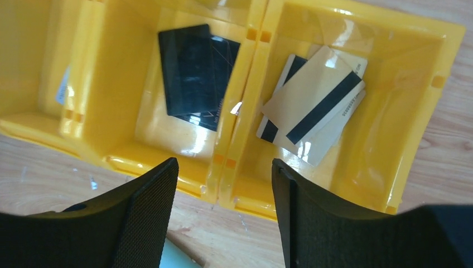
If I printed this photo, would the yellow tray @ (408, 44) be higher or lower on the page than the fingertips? higher
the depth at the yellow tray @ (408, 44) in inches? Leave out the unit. 6.4
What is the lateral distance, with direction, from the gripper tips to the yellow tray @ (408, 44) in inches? right: 4.9
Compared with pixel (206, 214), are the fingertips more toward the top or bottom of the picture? top
